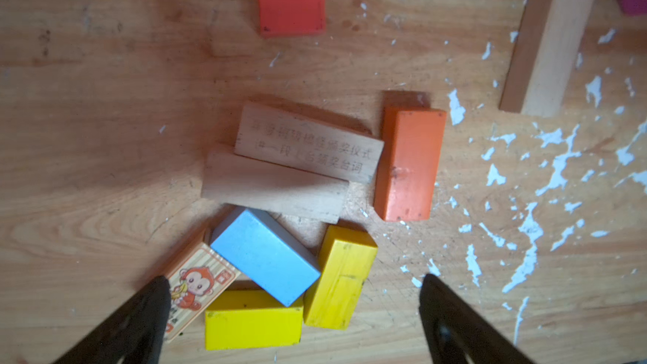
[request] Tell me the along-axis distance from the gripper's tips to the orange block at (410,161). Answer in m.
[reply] 0.056
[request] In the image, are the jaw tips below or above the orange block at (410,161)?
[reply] below
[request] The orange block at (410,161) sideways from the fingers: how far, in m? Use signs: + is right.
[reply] 0.063
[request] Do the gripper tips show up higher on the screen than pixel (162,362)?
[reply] yes
